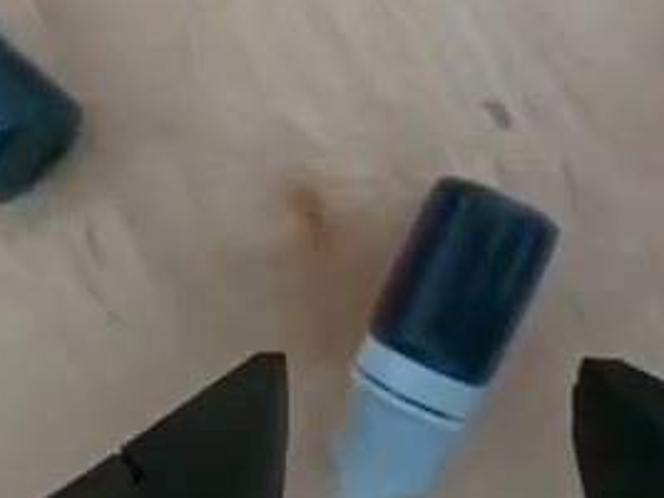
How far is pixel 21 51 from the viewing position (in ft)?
0.404

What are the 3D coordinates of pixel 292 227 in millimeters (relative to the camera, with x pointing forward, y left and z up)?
(124, 6, 3)

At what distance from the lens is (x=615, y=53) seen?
123 mm

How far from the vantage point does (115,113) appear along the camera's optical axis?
123 millimetres

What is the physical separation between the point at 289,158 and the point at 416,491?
0.174 ft

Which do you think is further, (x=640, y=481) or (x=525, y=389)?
(x=525, y=389)

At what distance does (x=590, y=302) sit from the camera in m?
0.124

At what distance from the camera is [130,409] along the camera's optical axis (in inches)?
4.89

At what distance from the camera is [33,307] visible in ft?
0.406

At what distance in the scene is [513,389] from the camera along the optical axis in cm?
12.4

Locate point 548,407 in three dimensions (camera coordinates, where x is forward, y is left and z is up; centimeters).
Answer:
(12.4, -3.4, -2.4)

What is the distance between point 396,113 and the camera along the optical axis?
124 millimetres

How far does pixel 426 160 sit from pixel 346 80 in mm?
17

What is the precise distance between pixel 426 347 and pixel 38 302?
0.196ft

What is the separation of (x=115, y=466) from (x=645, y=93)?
0.095m

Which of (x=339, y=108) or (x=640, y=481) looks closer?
(x=640, y=481)

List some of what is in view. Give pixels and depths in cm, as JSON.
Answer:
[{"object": "small dark bottles", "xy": [448, 327], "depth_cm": 10.8}]
